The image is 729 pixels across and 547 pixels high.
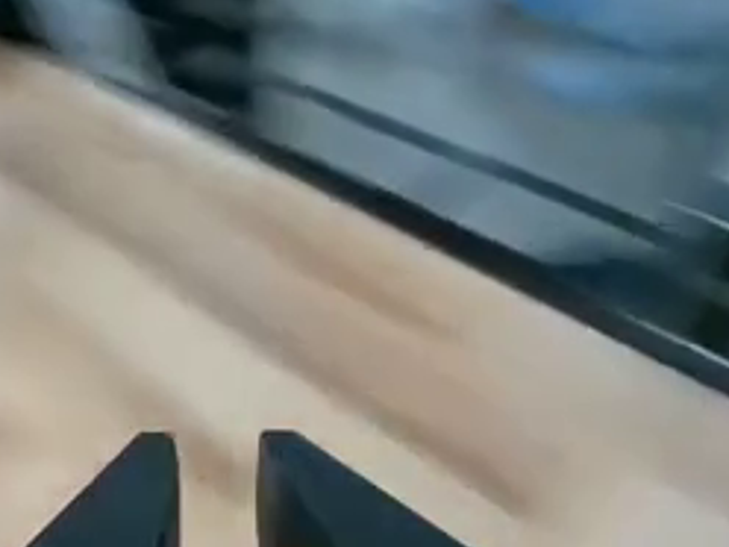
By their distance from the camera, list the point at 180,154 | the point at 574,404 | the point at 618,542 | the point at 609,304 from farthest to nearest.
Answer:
the point at 180,154 > the point at 609,304 > the point at 574,404 > the point at 618,542

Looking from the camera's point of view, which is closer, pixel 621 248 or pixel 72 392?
pixel 72 392

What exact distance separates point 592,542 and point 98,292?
7.48 inches

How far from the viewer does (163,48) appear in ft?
1.987

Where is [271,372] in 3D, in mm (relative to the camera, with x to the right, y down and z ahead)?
(-32, 33, 323)

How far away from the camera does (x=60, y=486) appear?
10.52 inches

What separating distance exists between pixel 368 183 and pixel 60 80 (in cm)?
20.0

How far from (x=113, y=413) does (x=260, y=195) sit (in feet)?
0.512

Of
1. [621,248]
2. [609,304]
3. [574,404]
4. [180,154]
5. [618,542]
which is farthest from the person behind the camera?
[180,154]

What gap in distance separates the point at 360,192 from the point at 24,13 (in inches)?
9.86

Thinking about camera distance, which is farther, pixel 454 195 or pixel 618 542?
pixel 454 195

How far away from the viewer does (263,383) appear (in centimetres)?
31.8

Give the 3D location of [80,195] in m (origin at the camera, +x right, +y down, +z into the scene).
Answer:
(-0.126, -0.035, 0.413)

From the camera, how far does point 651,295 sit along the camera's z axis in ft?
1.256

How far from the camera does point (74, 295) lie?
34.9 centimetres

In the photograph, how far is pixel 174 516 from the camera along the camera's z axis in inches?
3.17

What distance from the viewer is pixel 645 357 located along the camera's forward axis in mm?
355

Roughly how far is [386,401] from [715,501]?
9.7cm

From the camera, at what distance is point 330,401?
1.031ft

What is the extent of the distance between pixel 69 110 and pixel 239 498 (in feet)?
0.953

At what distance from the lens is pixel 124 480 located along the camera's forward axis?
0.283ft

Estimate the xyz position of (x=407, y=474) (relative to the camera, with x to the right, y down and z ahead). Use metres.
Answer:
(0.011, 0.060, 0.290)

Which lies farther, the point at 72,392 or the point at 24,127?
the point at 24,127
